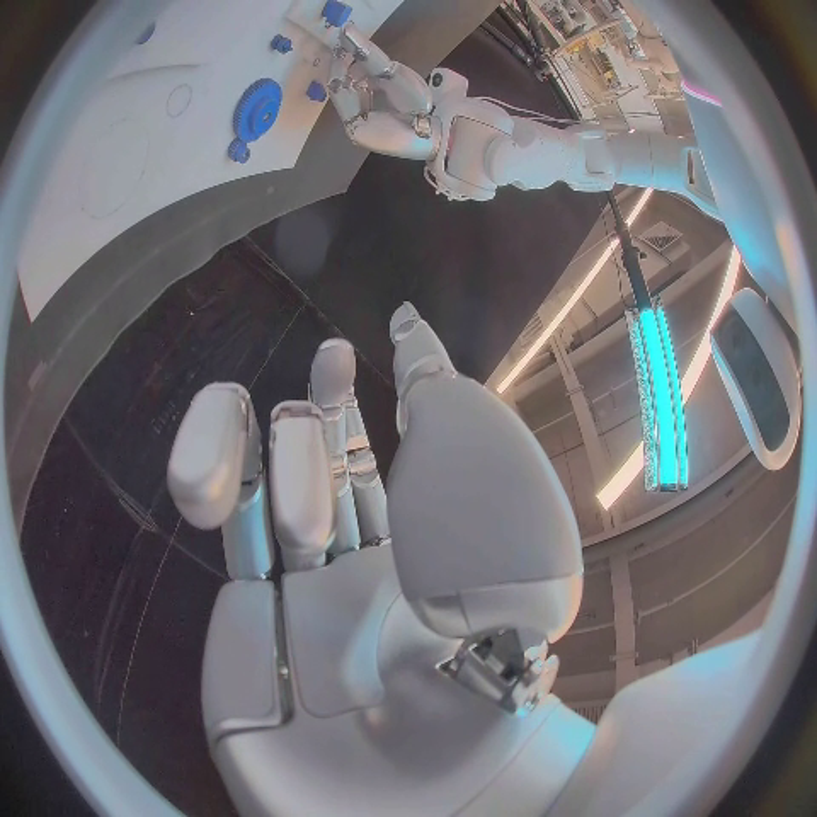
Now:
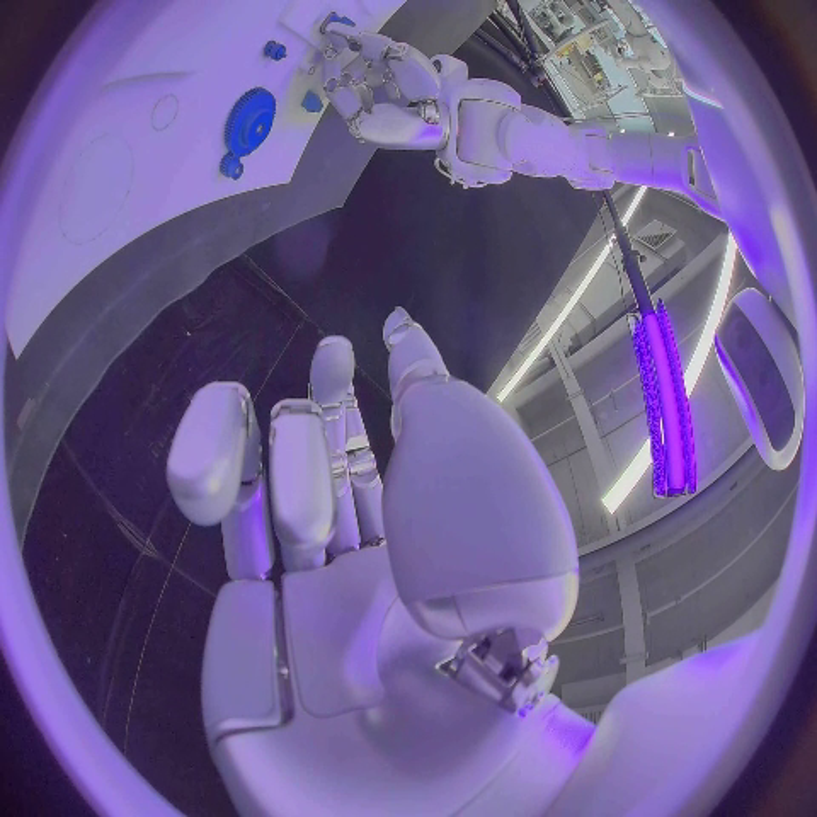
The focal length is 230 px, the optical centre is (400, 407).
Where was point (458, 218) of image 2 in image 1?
[461, 208]
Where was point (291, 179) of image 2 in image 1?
[295, 165]
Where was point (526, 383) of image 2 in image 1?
[526, 377]
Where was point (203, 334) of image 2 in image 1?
[206, 314]
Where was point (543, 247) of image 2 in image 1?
[546, 241]
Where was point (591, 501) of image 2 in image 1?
[586, 497]
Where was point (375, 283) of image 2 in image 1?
[376, 269]
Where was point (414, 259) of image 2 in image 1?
[416, 247]
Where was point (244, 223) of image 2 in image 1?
[249, 206]
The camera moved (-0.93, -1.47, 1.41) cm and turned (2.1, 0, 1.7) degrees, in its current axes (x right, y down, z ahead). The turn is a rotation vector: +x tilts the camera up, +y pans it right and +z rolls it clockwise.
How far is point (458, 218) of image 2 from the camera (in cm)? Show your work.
Match in image 1: (461, 208)
Lens distortion: too large to triangulate
Depth by eye: about 93.7 cm
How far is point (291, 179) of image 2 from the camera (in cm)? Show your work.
Match in image 1: (295, 165)
Lens distortion: too large to triangulate
Depth by eye: about 29.3 cm
